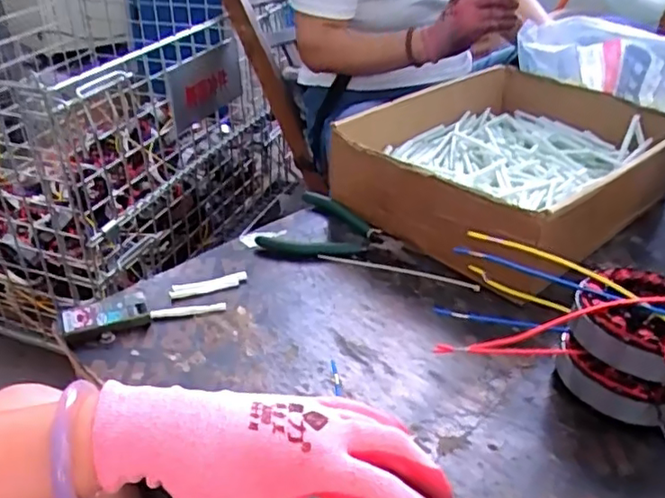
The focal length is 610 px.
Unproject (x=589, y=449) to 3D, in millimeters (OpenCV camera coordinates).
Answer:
(168, 131, 407)

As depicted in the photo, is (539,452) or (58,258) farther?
(58,258)

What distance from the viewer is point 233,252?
575 millimetres

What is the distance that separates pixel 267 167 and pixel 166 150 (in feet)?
1.312

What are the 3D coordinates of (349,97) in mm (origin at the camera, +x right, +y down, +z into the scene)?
(28, -259, 1040)

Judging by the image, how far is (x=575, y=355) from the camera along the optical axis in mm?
425

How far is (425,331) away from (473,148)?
28.5 cm

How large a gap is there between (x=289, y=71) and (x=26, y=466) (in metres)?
1.070

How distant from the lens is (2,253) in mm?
1059

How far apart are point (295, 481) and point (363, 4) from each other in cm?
87.8

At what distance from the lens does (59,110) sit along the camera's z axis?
84.0 centimetres

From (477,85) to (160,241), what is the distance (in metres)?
0.664

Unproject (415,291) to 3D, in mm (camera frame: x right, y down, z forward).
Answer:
(73, 38, 542)

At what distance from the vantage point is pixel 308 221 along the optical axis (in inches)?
24.88

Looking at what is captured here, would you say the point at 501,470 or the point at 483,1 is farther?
the point at 483,1

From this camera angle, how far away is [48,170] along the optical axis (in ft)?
4.144

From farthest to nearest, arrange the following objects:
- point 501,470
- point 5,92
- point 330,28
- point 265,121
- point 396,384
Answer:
point 265,121 > point 5,92 > point 330,28 > point 396,384 > point 501,470

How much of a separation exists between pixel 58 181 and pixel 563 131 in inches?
40.16

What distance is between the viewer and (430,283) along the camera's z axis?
1.803 feet

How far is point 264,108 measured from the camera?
1.388 metres

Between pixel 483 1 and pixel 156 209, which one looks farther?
pixel 156 209

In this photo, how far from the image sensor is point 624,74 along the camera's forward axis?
0.749 meters

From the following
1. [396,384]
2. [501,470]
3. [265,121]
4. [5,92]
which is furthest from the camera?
[265,121]
